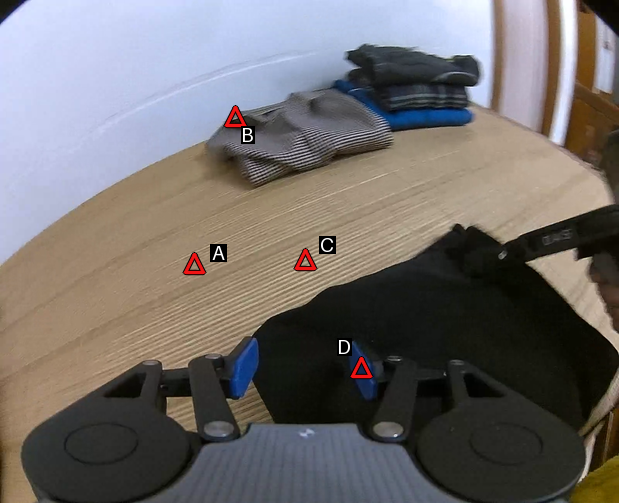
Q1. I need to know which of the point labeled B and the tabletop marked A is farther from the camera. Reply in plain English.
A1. Measured from the camera, the farther of the point labeled B and the tabletop marked A is the point labeled B.

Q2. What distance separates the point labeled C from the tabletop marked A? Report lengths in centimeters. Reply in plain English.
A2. distance from the point labeled C to the tabletop marked A is roughly 13.9 centimetres

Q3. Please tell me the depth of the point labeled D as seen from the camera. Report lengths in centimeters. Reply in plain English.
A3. The camera is separated from the point labeled D by 11.2 centimetres.

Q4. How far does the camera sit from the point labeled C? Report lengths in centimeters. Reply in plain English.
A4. Relative to the camera, the point labeled C sits at a depth of 30.8 centimetres.

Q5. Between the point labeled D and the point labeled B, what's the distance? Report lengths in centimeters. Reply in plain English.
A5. The actual distance between the point labeled D and the point labeled B is close to 53.3 centimetres.

